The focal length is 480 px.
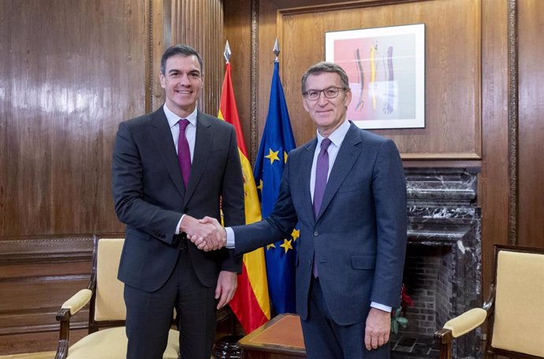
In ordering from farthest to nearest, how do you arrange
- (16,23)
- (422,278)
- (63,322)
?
1. (422,278)
2. (16,23)
3. (63,322)

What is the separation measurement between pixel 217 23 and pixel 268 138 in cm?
108

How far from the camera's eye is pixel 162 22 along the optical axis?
3.44 m

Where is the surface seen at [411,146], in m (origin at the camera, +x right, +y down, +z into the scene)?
(1.07, -0.25, 3.64)

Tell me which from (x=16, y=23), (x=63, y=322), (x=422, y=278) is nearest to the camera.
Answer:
(x=63, y=322)

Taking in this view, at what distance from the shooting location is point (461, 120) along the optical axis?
3.52 metres

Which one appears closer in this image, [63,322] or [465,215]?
[63,322]

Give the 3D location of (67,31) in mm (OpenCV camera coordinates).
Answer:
(-1435, -1043, 3344)

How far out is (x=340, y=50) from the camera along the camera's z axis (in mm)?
3816

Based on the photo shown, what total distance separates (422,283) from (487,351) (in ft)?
5.24

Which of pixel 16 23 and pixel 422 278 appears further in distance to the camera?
pixel 422 278

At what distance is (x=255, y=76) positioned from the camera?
4.02m

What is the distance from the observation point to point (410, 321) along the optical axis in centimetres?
391

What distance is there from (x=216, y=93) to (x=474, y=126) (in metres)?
1.98

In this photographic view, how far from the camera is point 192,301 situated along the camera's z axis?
1665 mm

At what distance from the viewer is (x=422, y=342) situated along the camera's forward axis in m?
3.73

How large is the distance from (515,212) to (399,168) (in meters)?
2.33

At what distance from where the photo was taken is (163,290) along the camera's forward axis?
1636mm

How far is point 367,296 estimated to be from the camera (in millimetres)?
1474

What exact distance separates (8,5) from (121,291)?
218 cm

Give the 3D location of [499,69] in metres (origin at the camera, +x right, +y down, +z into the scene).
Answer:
(1.64, -0.79, 3.44)

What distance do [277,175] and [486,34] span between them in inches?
72.1
